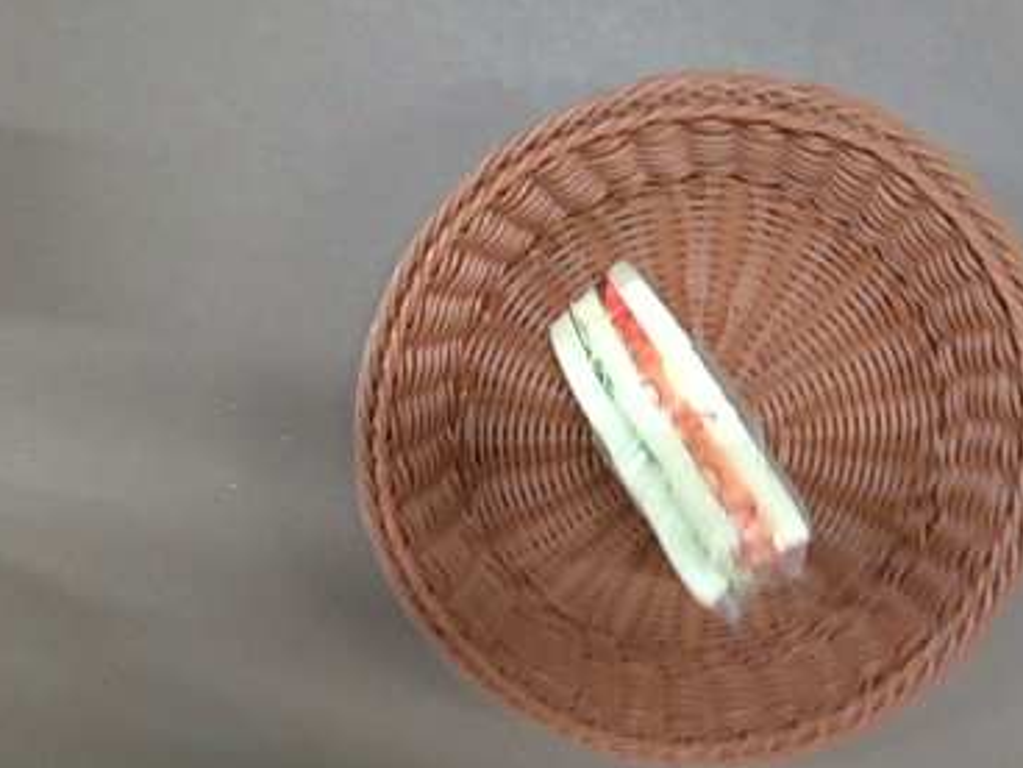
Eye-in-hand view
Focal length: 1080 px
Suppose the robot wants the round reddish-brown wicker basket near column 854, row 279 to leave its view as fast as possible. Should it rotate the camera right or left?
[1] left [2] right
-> 1
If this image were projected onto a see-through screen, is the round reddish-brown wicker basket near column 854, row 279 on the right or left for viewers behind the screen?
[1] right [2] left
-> 2
